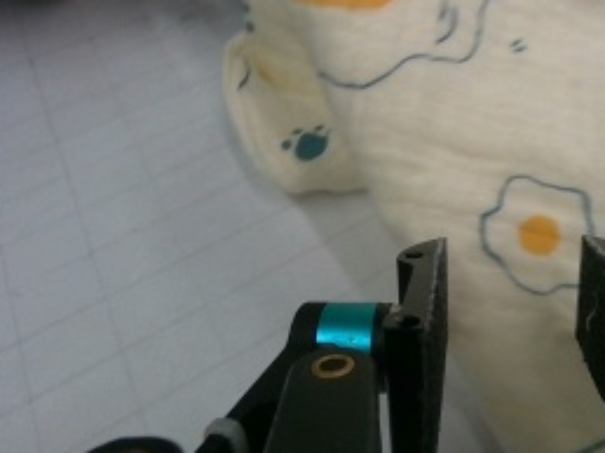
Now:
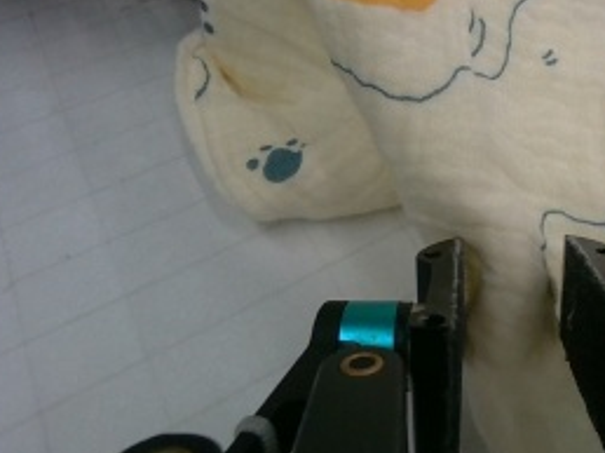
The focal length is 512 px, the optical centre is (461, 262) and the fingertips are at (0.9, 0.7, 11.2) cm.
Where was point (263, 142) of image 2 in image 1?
[295, 126]
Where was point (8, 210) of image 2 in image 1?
[85, 194]
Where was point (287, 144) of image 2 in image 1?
[315, 128]
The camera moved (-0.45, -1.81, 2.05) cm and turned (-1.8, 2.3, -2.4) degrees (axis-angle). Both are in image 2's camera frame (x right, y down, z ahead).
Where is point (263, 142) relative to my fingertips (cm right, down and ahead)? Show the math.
Match in image 1: (295, 126)
Lens distortion: small
Corrected for the turn = (295, 126) rotated by (1.8, -2.3, 2.4) degrees = (277, 99)
Shift in y = 99 - 142 = -43 px
Pixels from centre = 99 - 262 = -163 px
Depth = (focal length × move down - pixels from centre × move ahead) / shift = (512 × (-1.81) - (-163) × 2.05) / (-43) = (-926.72 - (-334.15)) / (-43) = -592.57 / (-43) = 13.8 cm
Right of the camera = (x - centre x) × depth / focal length = (263 - 461) × 13.8 / 512 = -5.3 cm
Down from the camera = (y - centre y) × depth / focal length = (142 - 262) × 13.8 / 512 = -3.2 cm
Offset = (right, down, depth) - fingertips = (-5.3, -3.2, 13.8) - (0.9, 0.7, 11.2) = (-6.2, -3.9, 2.6) cm
Between the fingers? no
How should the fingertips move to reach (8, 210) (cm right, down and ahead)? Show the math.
Match in image 1: (85, 194)
Lens distortion: small
Corrected for the turn = (85, 194) rotated by (1.8, -2.3, 2.4) degrees = (54, 158)
Shift in y = 158 - 210 = -52 px
Pixels from centre = 158 - 262 = -104 px
Depth = (focal length × move down - pixels from centre × move ahead) / shift = (512 × (-1.81) - (-104) × 2.05) / (-52) = (-926.72 - (-213.2)) / (-52) = -713.52 / (-52) = 13.7 cm
Right of the camera ≈ -12.3 cm
Down from the camera ≈ -1.4 cm
Offset = (right, down, depth) - fingertips = (-12.3, -1.4, 13.7) - (0.9, 0.7, 11.2) = (-13.2, -2.1, 2.5) cm
Between the fingers? no
